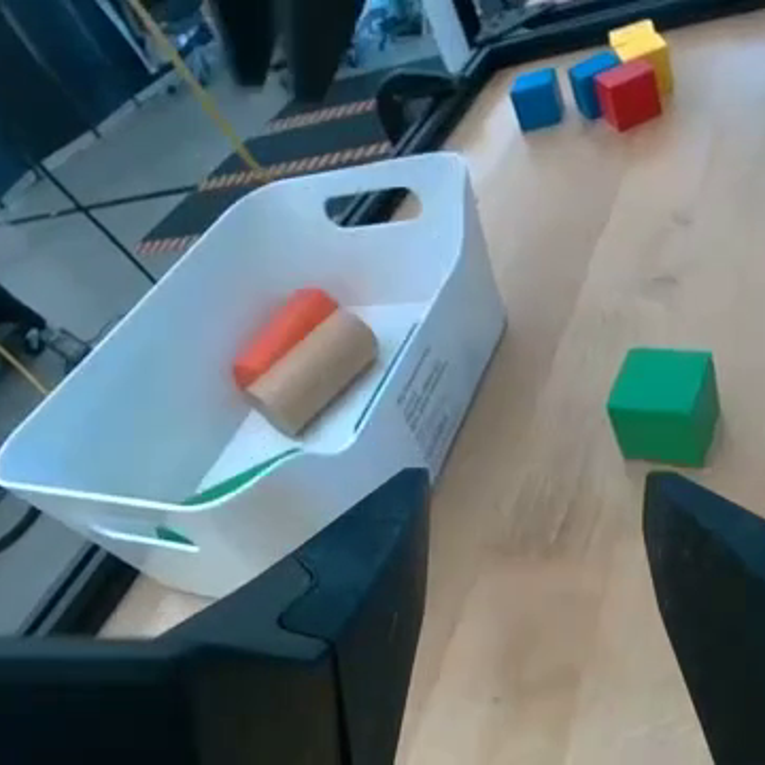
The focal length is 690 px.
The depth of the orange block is 0.355 meters.
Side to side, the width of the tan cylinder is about 0.030 meters.
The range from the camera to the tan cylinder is 0.326 meters.
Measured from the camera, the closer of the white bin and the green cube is the green cube.
